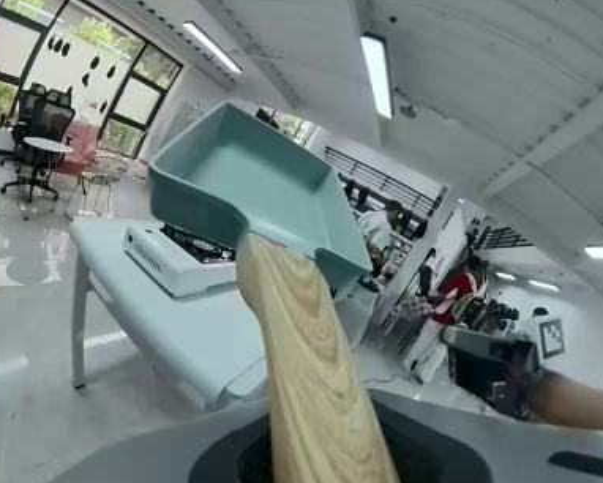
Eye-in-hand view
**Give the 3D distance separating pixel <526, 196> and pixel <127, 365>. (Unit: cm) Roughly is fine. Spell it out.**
four hundred seventy-seven centimetres

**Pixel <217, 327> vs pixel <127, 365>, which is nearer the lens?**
pixel <217, 327>

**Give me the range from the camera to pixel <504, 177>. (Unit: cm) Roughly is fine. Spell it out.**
two hundred fifty-eight centimetres

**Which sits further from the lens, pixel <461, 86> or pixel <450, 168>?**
pixel <450, 168>

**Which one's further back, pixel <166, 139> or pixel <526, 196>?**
pixel <166, 139>

